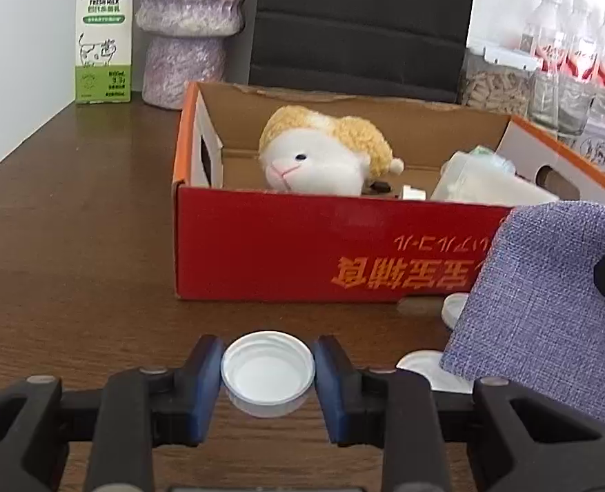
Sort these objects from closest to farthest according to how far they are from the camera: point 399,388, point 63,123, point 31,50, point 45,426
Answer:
point 45,426, point 399,388, point 63,123, point 31,50

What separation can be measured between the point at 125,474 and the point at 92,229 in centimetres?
29.9

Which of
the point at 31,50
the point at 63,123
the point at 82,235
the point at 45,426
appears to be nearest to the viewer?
the point at 45,426

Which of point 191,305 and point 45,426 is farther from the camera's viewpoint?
point 191,305

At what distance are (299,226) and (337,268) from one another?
0.036 m

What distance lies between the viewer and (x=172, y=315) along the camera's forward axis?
0.886ft

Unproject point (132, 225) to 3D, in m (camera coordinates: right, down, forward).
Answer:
(-0.118, -0.014, 0.347)

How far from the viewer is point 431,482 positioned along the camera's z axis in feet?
0.214

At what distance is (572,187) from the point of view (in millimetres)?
398

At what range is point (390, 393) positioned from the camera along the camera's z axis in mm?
98

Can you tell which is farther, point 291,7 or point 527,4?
point 527,4

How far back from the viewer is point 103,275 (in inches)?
11.47

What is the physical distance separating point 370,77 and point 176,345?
437 millimetres

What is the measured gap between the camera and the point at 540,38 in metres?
0.619

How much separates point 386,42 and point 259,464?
0.502 metres

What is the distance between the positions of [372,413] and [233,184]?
338 mm

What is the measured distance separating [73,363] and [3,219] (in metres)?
0.165

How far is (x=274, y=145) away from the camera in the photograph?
0.334 meters

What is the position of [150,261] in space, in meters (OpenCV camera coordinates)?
(-0.095, 0.010, 0.311)

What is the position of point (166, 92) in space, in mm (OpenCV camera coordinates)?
(-161, -183, 581)

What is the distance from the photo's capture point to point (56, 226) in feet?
1.084

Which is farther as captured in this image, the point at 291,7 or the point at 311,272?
the point at 291,7

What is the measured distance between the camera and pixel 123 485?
62 millimetres
